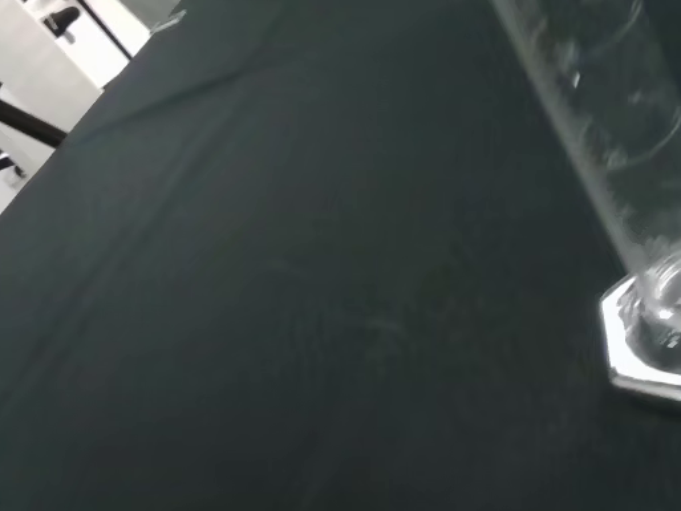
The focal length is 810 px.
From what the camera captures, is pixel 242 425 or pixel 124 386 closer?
pixel 242 425

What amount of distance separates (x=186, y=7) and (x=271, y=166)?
44.4 cm

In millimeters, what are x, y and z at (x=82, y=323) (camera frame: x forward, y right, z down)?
(467, -147, 39)

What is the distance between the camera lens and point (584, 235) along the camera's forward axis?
0.288 metres

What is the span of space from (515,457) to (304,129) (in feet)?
0.945

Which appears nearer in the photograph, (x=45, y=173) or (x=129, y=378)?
(x=129, y=378)

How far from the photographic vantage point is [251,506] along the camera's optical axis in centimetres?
28.7

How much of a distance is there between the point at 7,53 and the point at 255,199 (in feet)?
8.997

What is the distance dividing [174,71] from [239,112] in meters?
0.186

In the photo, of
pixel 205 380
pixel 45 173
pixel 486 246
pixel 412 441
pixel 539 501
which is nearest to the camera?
pixel 539 501

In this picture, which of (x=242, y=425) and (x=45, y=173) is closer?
(x=242, y=425)

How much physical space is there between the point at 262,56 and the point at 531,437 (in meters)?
0.440

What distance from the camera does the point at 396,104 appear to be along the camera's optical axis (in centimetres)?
43.9

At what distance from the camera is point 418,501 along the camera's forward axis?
0.815 ft

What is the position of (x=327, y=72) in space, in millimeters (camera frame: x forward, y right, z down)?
(523, -8, -117)

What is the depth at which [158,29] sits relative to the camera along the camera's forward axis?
2.788 feet

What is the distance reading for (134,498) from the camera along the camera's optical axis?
12.90 inches

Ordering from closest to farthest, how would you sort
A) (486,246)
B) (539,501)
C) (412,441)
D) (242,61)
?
(539,501), (412,441), (486,246), (242,61)

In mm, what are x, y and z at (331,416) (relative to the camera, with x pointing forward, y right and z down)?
(297, -3, 59)

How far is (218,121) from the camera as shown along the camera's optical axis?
573 millimetres

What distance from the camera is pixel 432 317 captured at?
0.303 m

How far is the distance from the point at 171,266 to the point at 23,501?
14.4 cm

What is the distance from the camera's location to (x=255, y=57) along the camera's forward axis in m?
0.622
